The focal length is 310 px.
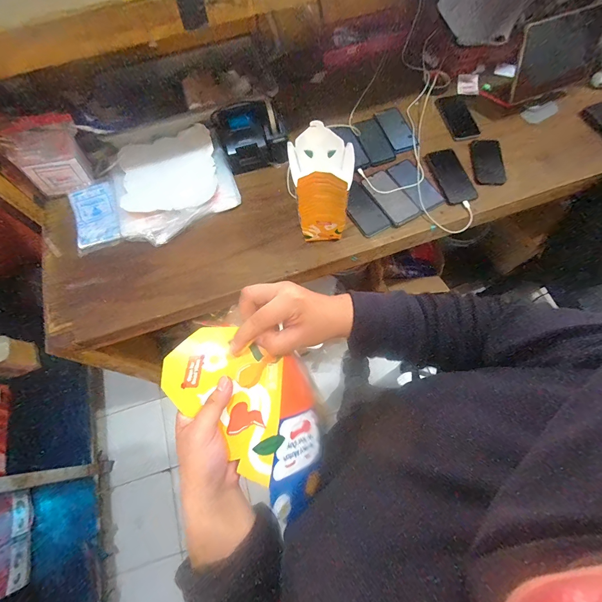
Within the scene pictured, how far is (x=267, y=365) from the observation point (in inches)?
12.67

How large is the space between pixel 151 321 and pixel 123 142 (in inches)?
19.43

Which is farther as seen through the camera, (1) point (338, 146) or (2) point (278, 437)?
(1) point (338, 146)

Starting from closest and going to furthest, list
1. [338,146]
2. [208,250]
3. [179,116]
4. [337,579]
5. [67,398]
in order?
1. [337,579]
2. [338,146]
3. [208,250]
4. [179,116]
5. [67,398]

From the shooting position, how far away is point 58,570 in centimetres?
107.2

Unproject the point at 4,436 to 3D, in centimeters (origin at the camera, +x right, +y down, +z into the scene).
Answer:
(-110.7, 50.6, 116.5)

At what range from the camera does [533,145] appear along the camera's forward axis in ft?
2.95

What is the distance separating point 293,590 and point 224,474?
12.3 cm

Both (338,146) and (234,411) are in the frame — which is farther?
(338,146)

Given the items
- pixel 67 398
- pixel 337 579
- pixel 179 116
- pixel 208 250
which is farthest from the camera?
pixel 67 398

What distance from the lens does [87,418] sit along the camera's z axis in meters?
1.37

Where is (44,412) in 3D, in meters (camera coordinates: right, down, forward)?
(-1.042, 0.452, 1.266)

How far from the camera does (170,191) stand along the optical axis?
0.79 metres

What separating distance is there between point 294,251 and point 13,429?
1.30 meters

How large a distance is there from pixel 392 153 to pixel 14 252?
1.46 meters

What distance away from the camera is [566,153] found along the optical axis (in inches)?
34.43

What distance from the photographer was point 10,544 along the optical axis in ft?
3.23

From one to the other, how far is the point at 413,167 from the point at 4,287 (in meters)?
1.56

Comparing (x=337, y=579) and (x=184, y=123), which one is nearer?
(x=337, y=579)

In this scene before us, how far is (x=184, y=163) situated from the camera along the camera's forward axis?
820 mm

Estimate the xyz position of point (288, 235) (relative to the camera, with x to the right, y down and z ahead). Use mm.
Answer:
(-31, -160, 755)

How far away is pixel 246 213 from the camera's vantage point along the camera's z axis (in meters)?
0.77

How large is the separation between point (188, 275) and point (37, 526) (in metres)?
1.10
